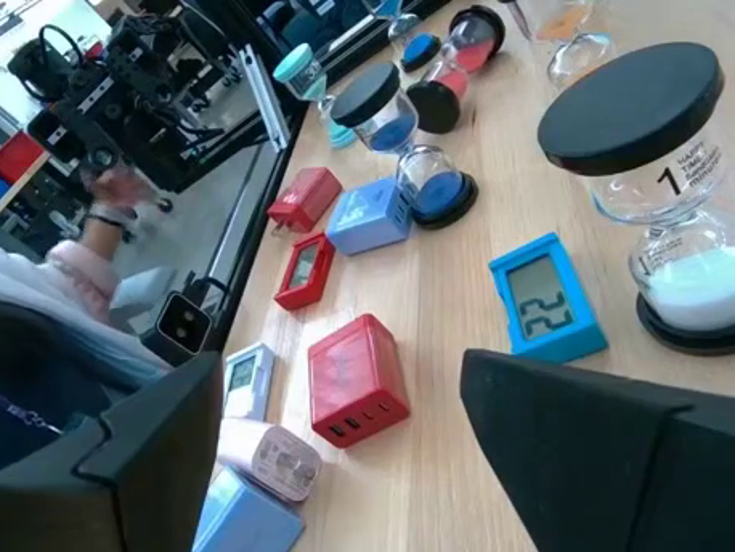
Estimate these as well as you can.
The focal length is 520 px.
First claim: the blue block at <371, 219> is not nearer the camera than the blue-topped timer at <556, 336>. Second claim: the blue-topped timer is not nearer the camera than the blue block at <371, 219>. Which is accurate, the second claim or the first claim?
The first claim
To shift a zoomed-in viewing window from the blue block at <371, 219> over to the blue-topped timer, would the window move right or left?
Right
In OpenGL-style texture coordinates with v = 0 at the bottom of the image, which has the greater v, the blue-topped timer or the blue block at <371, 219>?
The blue block
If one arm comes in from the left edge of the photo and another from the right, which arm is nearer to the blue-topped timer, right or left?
Right
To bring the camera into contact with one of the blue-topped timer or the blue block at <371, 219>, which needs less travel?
The blue-topped timer
